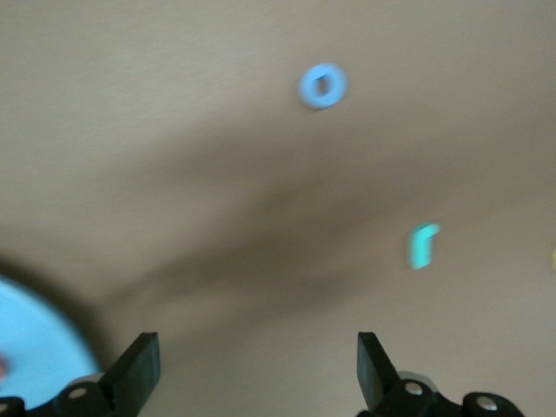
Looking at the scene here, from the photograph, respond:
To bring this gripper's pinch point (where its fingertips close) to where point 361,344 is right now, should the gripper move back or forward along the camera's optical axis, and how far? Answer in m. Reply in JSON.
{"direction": "back", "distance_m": 0.025}

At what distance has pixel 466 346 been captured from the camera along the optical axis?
11.60 inches

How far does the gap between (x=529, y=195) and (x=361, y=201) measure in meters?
0.142

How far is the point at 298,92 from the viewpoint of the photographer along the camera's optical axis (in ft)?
0.696

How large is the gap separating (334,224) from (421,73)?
117 millimetres

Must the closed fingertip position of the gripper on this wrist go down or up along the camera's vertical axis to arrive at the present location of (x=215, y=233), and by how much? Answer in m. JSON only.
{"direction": "up", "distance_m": 0.048}

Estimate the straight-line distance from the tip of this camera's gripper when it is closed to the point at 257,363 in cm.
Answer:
11.1

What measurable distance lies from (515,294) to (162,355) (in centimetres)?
29.5

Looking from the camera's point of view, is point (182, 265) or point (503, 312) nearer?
point (182, 265)

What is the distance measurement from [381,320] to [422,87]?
6.99 inches

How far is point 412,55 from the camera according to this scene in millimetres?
218

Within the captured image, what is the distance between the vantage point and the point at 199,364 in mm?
251

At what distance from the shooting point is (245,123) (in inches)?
8.32

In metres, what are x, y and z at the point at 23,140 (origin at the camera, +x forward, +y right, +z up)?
(0.192, -0.148, 0.041)

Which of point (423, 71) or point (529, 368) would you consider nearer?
point (423, 71)

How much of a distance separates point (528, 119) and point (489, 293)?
14.2 centimetres

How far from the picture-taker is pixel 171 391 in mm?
253

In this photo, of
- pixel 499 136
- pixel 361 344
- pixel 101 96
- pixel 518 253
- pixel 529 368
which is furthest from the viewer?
pixel 529 368

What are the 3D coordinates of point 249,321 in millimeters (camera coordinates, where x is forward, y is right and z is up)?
(249, -23, -80)

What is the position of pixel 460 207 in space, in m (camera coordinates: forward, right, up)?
(0.256, 0.138, 0.004)

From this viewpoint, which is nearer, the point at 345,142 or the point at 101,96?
the point at 101,96

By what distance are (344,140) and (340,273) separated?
0.320 ft

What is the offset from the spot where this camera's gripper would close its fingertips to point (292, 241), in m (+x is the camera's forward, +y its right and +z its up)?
(0.074, 0.019, 0.042)

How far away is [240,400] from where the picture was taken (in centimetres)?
26.6

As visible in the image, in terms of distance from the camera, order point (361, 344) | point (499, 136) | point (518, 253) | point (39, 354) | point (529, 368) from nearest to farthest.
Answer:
point (361, 344) < point (39, 354) < point (499, 136) < point (518, 253) < point (529, 368)

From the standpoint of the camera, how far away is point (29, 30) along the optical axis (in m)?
0.179

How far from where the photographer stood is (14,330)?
0.690 feet
